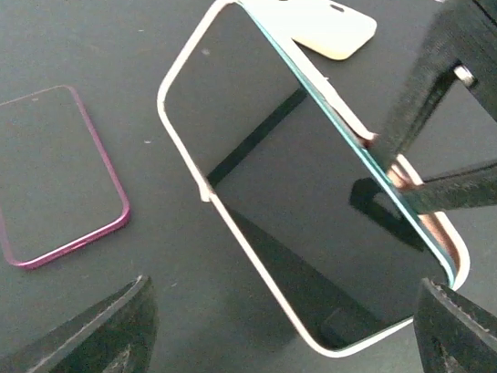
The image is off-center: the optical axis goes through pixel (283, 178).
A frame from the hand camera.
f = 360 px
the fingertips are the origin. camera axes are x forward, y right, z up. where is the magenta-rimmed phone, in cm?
(13.5, -14.7, 2.0)
